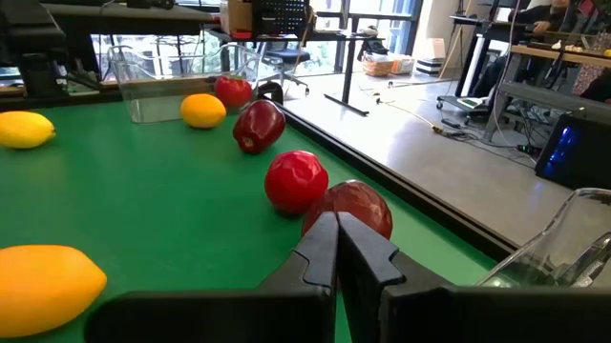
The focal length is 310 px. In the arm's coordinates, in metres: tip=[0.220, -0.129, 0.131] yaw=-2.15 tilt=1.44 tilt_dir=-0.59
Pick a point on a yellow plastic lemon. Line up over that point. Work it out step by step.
Yellow plastic lemon: at (52, 279)
Spot straight below the gripper: below the image
Gap right in the image ≈ -0.173 m
Gap up in the image ≈ 0.052 m
Image right, in the arm's axes = (cos(yaw), sin(yaw)) = (cos(-2.15), sin(-2.15)) = (-0.547, -0.837)
Image up, in the arm's axes = (-sin(yaw), cos(yaw)) = (0.837, -0.547)
Move = gap right * image right + gap up * image up = -0.173 * (-0.547, -0.837) + 0.052 * (0.837, -0.547) = (0.138, 0.116) m
New position = tip + move = (0.220, -0.129) + (0.138, 0.116) = (0.358, -0.013) m
Length of the move = sqrt(0.138^2 + 0.116^2) = 0.180 m
Lined up to begin with (within 0.02 m)? 0.180 >= 0.02, so no
